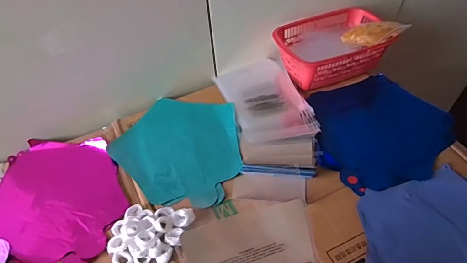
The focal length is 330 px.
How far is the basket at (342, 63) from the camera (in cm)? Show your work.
Edges: (288, 75), (396, 38)
Physical span ≈ 22.4 cm
Span in the image = √((396 − 288)² + (75 − 38)²) = 114 px
Depth = focal length × physical span / span in the image = 330 × 22.4 / 114 = 64.8 cm
